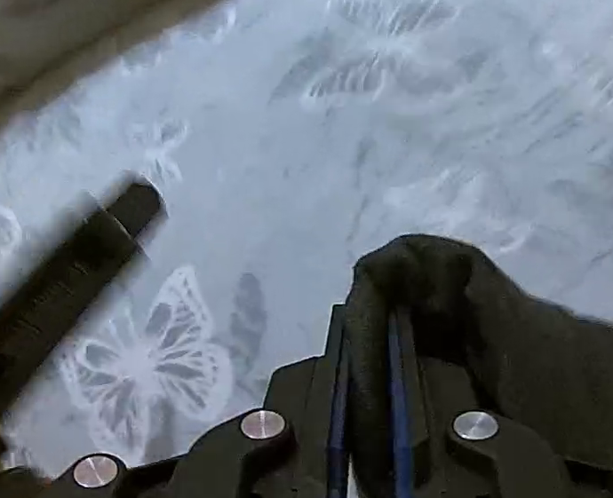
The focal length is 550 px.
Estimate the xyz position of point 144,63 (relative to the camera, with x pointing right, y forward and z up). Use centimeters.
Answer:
(-14.0, 43.1, 15.2)

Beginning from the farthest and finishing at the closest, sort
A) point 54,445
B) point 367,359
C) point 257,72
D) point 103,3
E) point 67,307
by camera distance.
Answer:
1. point 103,3
2. point 257,72
3. point 54,445
4. point 67,307
5. point 367,359

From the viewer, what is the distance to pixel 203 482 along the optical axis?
7.1 centimetres

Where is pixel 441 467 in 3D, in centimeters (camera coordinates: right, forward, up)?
(1.9, 7.6, -3.3)

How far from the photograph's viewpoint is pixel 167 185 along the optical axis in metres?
0.350

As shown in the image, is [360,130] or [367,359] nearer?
[367,359]

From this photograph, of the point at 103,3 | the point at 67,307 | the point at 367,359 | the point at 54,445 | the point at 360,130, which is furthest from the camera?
the point at 103,3

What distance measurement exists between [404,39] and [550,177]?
0.155 m

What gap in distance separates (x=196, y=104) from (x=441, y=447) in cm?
34.8

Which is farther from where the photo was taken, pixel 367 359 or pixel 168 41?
pixel 168 41

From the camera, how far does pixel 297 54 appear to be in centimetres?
38.4

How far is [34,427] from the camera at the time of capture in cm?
28.8

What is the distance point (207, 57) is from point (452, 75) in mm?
196

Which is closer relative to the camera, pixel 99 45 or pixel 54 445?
pixel 54 445

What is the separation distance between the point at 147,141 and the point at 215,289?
5.52 inches

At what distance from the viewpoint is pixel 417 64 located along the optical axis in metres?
0.349

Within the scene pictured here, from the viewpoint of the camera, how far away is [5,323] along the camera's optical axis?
119 mm

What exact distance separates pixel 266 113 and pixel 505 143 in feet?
0.521

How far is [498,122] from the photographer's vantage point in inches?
12.09

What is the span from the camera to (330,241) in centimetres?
29.7

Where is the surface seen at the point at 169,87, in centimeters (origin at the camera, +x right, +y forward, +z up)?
(-10.9, 40.3, 12.2)

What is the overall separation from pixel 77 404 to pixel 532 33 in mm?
381

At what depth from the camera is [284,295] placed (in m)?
0.288
